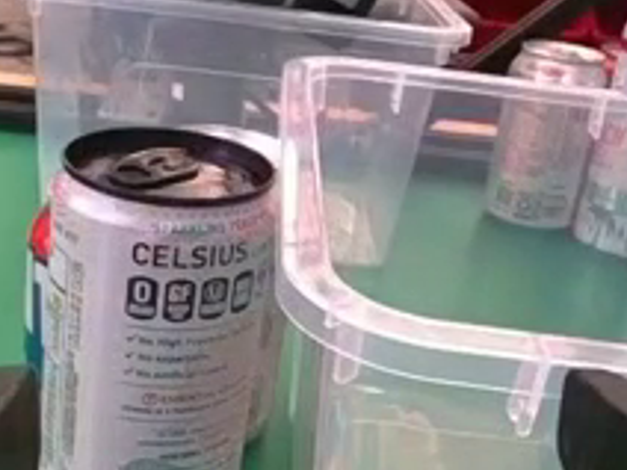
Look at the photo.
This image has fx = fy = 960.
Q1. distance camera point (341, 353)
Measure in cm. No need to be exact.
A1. Somewhere near 19 centimetres.

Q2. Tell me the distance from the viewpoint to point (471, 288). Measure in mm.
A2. It's roughly 573 millimetres from the lens.

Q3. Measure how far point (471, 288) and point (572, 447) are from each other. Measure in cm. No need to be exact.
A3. That's roughly 47 centimetres.

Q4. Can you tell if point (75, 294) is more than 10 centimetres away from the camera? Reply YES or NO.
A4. YES

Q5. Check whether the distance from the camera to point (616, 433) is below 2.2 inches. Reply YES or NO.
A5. NO

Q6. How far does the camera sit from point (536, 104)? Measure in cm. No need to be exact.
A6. I'd estimate 42 centimetres.

